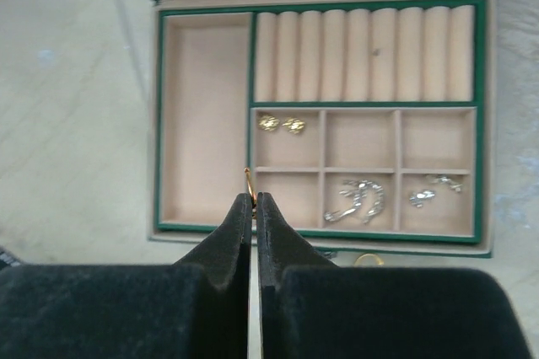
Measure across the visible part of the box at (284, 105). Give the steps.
Physical size ≈ 22.1 cm
Edge pixels: (154, 105), (493, 105)
Size in the image = 493 - 154 = 339 px
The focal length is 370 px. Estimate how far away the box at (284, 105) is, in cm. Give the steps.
Depth = focal length * physical size / size in the image = 370 * 22.1 / 339 = 24.1 cm
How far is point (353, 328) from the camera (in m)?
0.03
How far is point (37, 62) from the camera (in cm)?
33.7
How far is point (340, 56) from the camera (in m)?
0.24
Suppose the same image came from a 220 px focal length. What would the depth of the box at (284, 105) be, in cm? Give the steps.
Depth = focal length * physical size / size in the image = 220 * 22.1 / 339 = 14.3 cm
